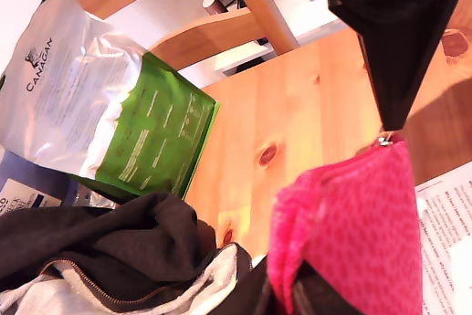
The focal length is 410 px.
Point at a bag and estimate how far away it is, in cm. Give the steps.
Position in the image: (86, 105)
Edge pixels: (15, 46), (207, 137)
Apparent span = √((207 - 15)² + (137 - 46)²) = 212 px
Actual span ≈ 24.4 cm
Depth = focal length × actual span / apparent span = 410 × 24.4 / 212 = 47.2 cm
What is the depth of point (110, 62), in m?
0.470
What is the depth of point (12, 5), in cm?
73.0
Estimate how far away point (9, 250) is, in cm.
42.9
